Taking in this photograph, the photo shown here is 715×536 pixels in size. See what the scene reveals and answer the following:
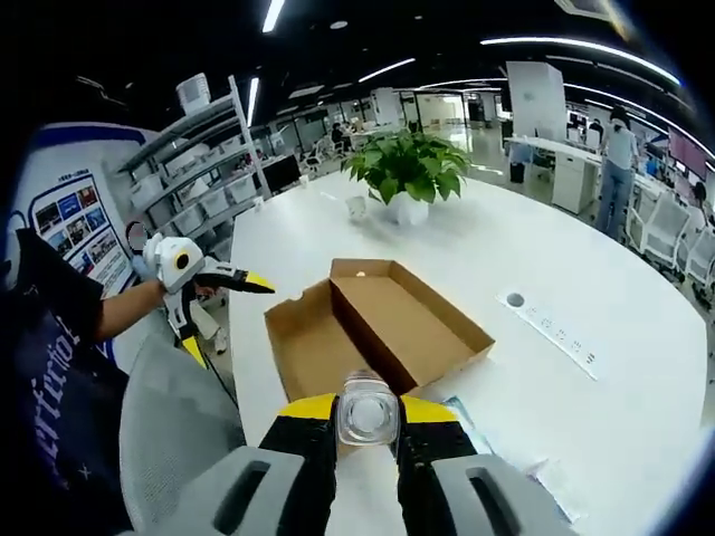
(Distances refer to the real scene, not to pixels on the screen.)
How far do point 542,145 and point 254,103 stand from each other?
5.135 metres

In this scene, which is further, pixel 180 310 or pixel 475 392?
pixel 475 392

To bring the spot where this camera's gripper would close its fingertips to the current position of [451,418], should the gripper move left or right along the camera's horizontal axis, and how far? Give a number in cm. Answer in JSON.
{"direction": "right", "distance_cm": 2.1}

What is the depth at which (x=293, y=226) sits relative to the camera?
0.969 meters

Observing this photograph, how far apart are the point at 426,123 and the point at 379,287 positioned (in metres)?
6.346

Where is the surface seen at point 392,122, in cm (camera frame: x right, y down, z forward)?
(61.6, -425.4, 500.5)

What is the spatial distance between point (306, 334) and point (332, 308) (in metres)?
0.079

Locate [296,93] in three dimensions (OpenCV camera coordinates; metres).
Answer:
(-1.642, -4.403, 3.830)

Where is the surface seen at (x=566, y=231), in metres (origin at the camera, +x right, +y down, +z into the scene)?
(0.670, -0.186, 0.574)

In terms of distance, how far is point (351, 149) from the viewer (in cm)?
541.2

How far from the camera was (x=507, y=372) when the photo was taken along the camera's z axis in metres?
0.327

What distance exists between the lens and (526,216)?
0.683 meters

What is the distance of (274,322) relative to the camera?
0.441 m

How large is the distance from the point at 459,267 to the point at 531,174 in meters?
3.885

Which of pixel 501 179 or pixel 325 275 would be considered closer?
pixel 325 275

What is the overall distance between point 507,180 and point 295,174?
129.24 inches

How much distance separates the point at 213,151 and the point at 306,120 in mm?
3451

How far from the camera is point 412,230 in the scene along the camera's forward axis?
0.726 m

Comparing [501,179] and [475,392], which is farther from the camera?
[501,179]

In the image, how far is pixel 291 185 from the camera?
2.479m

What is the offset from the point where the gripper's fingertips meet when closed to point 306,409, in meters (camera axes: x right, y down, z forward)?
(-0.037, -0.005, -0.043)

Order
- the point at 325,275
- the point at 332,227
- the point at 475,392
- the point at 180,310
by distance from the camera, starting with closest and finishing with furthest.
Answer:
1. the point at 180,310
2. the point at 475,392
3. the point at 325,275
4. the point at 332,227

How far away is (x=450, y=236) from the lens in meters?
0.663

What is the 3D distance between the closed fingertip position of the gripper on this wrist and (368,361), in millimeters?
288

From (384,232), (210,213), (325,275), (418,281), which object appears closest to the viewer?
(418,281)

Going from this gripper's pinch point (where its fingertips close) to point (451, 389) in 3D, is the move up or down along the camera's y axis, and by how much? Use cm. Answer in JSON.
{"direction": "down", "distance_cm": 10.8}

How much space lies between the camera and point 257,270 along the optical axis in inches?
29.45
